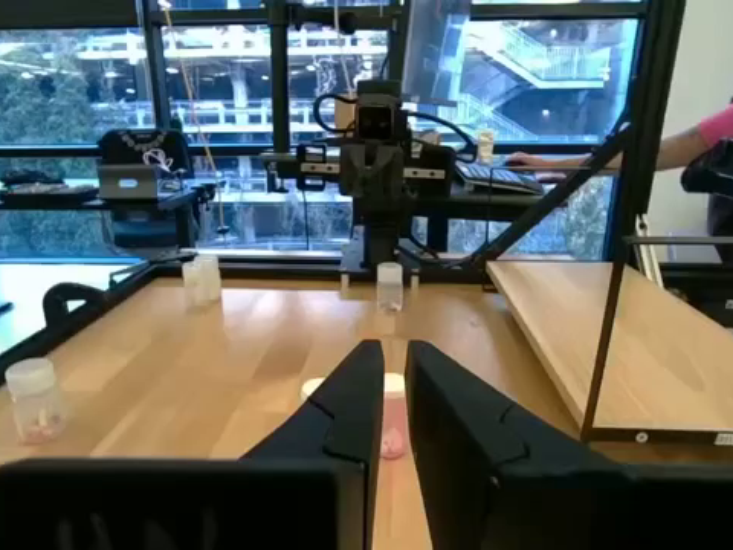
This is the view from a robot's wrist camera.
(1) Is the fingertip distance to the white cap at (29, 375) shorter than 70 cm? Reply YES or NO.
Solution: YES
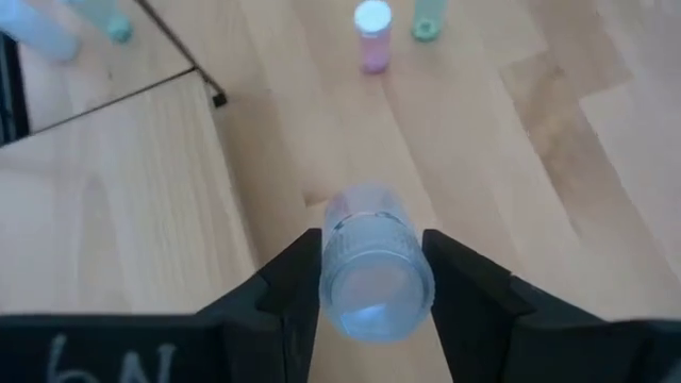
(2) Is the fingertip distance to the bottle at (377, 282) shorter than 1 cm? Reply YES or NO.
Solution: NO
